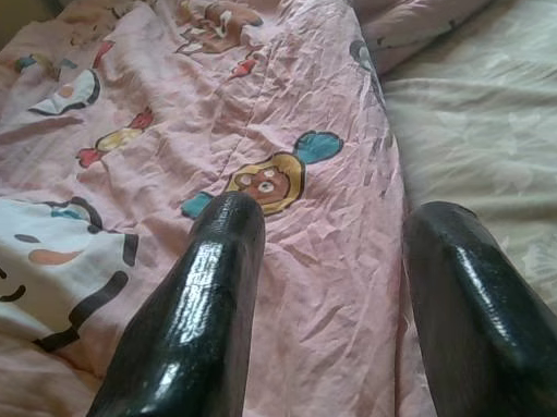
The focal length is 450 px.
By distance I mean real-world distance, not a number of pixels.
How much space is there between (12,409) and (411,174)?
1.022 ft

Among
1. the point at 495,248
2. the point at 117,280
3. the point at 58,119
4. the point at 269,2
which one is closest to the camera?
the point at 495,248

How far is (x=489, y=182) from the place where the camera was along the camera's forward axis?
324 millimetres

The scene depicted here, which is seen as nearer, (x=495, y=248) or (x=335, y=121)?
(x=495, y=248)

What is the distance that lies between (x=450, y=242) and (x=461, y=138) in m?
0.33

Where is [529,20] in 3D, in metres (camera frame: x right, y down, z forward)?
(0.303, -0.228, 0.506)

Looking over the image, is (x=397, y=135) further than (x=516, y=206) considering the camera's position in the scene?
Yes

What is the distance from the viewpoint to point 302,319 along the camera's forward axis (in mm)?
262

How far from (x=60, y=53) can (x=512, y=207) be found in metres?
0.93

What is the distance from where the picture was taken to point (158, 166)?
433mm

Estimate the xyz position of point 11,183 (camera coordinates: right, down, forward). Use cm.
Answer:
(-32.6, -3.1, 54.9)

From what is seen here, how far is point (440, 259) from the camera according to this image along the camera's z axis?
77mm

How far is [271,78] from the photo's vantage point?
0.46 metres

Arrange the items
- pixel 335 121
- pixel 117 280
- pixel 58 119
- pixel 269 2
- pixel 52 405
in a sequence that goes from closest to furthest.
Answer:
pixel 52 405, pixel 117 280, pixel 335 121, pixel 58 119, pixel 269 2

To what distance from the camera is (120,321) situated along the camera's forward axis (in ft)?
0.89

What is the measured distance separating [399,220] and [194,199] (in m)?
0.18

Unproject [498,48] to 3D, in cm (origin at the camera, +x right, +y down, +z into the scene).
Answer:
(25.1, -18.2, 47.9)

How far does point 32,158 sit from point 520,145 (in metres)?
0.57

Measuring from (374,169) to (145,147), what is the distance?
0.26m

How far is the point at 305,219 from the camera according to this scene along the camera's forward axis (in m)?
0.32

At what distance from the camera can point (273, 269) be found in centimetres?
29.6

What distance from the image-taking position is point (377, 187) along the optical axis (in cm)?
30.7

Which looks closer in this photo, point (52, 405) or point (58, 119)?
point (52, 405)
